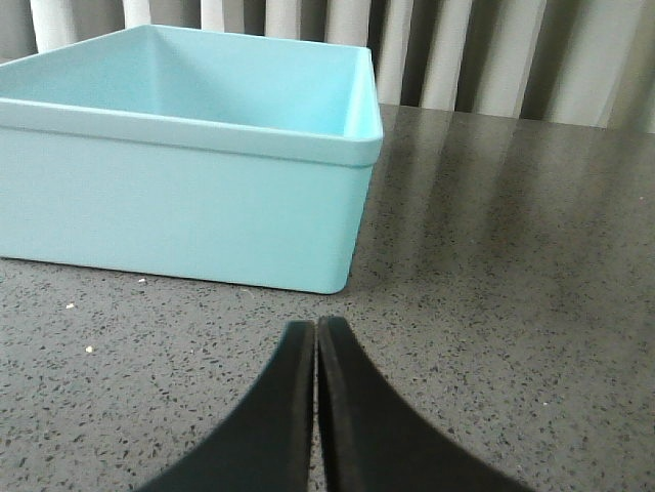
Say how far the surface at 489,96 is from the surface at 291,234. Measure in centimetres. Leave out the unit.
55.5
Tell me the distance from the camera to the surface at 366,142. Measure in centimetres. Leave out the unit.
24.7
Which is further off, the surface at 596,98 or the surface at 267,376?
surface at 596,98
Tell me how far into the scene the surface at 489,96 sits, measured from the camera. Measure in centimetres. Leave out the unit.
73.4
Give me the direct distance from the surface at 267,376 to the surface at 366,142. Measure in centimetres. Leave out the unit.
17.6
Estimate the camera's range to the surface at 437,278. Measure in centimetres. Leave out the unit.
33.6
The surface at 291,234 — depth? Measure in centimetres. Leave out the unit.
27.8
